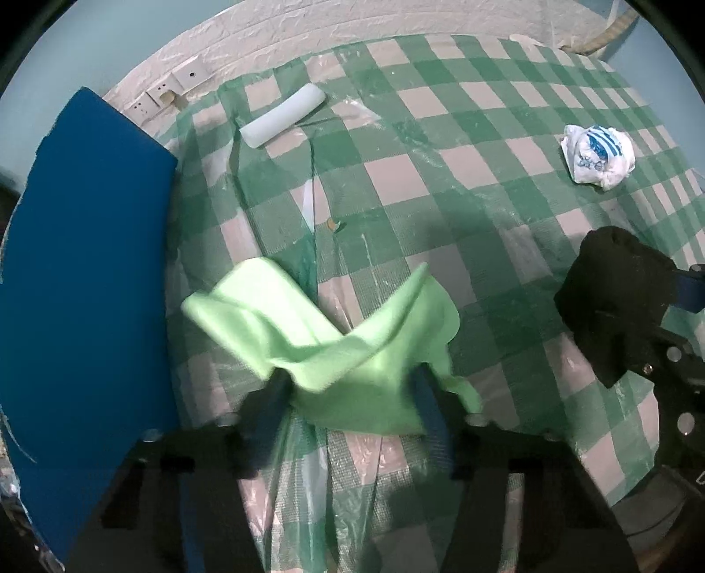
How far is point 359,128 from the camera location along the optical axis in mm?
161

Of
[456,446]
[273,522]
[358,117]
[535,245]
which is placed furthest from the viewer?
[358,117]

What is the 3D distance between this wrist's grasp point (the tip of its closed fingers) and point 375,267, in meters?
0.052

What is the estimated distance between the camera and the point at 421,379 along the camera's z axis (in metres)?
0.102

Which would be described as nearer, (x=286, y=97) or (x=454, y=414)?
(x=454, y=414)

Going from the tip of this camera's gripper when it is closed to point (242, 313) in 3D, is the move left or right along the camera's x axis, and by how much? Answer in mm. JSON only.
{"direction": "left", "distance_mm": 54}

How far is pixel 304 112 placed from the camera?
161 millimetres

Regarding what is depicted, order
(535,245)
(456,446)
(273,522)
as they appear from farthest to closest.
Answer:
1. (535,245)
2. (273,522)
3. (456,446)

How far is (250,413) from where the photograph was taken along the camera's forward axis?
0.257 ft

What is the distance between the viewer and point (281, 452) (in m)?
0.112

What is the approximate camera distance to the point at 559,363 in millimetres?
110

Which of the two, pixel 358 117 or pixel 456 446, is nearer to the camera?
pixel 456 446

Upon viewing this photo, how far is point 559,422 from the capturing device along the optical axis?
9.8cm

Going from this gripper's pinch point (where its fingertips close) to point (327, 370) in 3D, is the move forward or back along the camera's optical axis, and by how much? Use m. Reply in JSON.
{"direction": "back", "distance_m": 0.023}

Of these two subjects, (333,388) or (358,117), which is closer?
(333,388)

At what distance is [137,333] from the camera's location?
0.364 feet

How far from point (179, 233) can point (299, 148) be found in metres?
0.097

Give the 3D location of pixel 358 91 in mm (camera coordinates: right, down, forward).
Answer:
(6, -160, 166)

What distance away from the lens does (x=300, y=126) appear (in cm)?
16.4

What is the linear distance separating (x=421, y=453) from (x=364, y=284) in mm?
89

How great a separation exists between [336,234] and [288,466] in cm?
12.3

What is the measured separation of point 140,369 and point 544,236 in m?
0.244

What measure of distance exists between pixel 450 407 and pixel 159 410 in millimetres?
142

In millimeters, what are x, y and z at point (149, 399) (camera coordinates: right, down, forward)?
(-107, 54, 106)

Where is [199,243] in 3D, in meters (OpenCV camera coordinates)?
(-0.090, -0.033, 0.142)

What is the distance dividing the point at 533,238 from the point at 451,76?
158 mm

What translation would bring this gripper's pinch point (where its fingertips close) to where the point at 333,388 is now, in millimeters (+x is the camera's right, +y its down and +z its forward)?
(-7, 5, -16)
